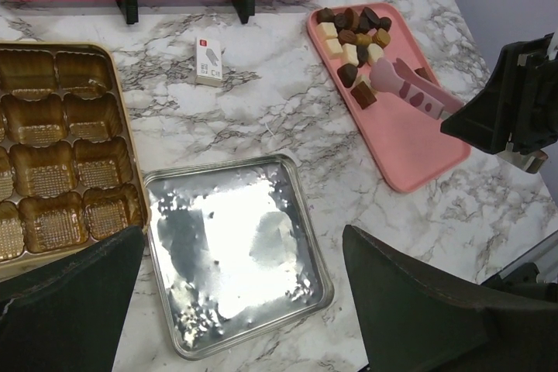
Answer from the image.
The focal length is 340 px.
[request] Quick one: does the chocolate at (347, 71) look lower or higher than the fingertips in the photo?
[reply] higher
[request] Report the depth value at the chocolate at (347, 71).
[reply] 48.8 cm
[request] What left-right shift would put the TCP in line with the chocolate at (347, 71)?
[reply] 14.1 cm to the right
